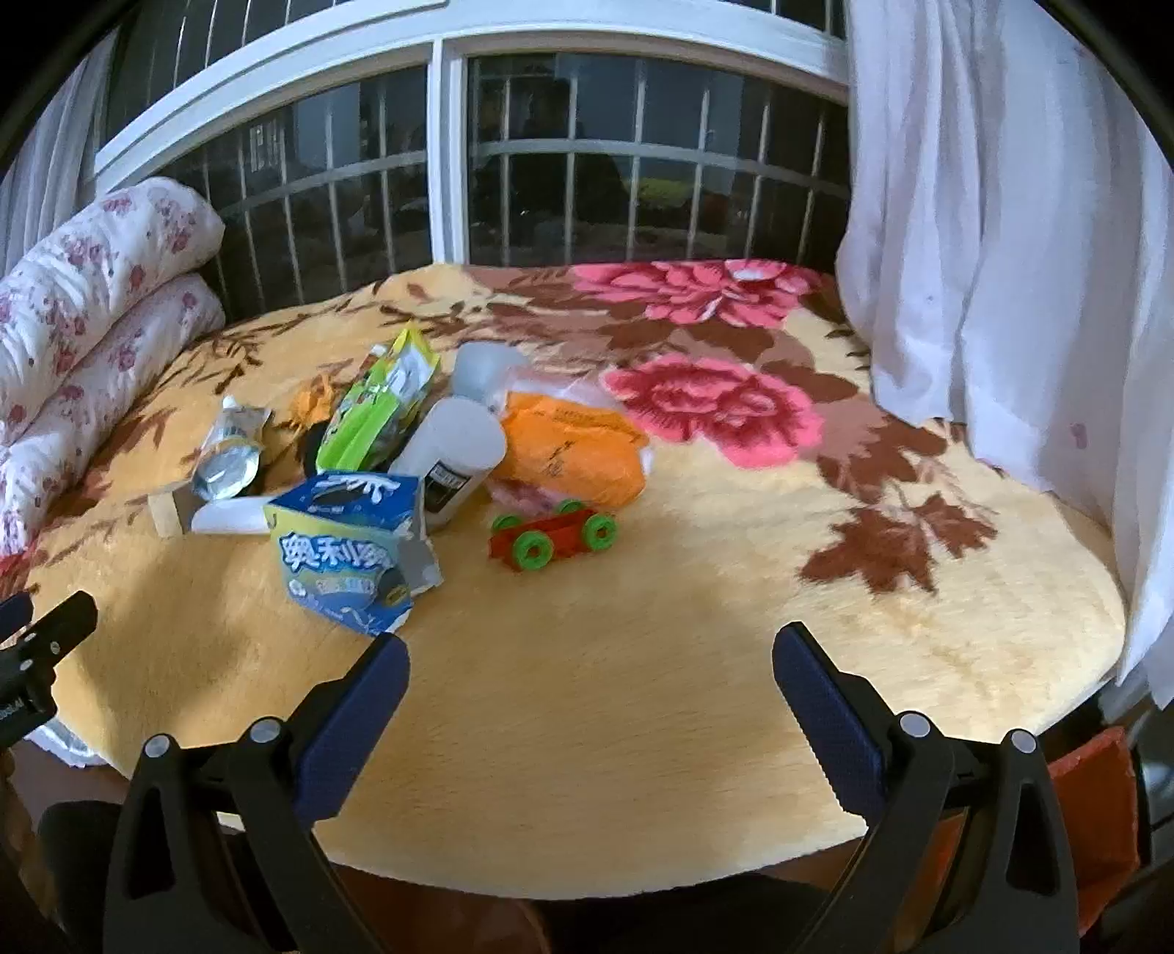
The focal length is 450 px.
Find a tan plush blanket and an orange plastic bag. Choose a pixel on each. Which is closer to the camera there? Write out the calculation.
Tan plush blanket: pixel (593, 730), depth ≈ 16.1 cm
Orange plastic bag: pixel (580, 452), depth ≈ 26.3 cm
Comparison: 16.1 < 26.3
Answer: tan plush blanket
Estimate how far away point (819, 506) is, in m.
0.296
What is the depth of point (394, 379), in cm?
26.4
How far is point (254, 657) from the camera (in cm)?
16.2
